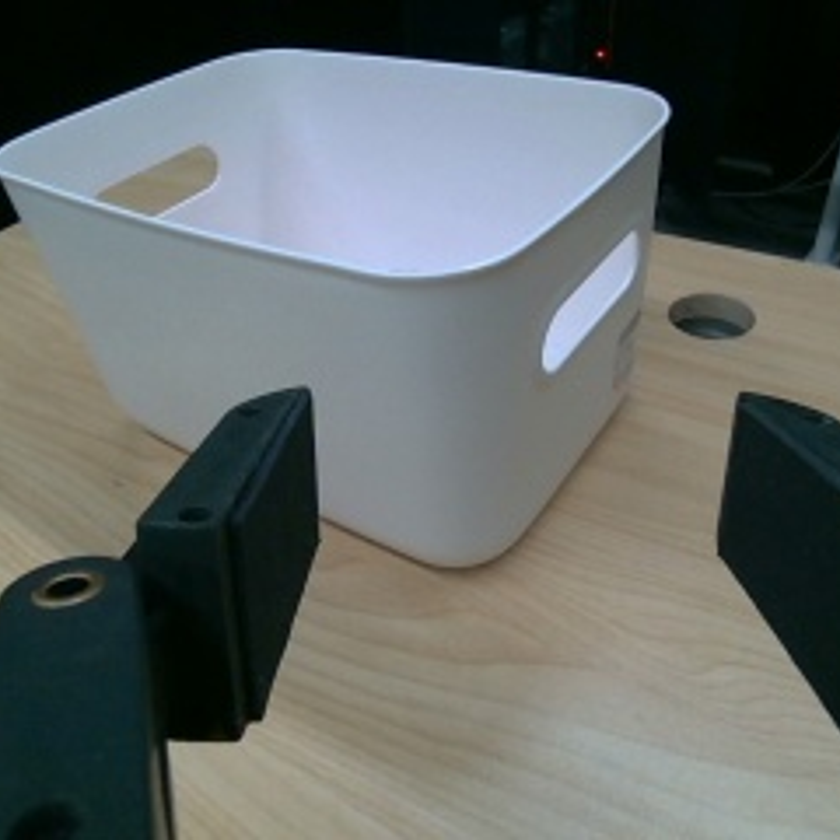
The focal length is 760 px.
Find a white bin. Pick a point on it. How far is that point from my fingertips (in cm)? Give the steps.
Where the fingertips would meet: pixel (517, 464), depth ≈ 11.2 cm
White bin: pixel (306, 285), depth ≈ 23.6 cm
Ahead = object depth − fingertip depth = 23.6 − 11.2 = 12.4 cm
Right of the fingertips ≈ -5.6 cm
Down from the fingertips ≈ -4.8 cm
Straight-line distance = √(ahead² + right² + down²) = √(12.4² + (-5.6)² + (-4.8)²) = 14.4 cm
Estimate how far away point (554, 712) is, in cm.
26.9
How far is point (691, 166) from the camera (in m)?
1.618
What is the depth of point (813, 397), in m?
0.387
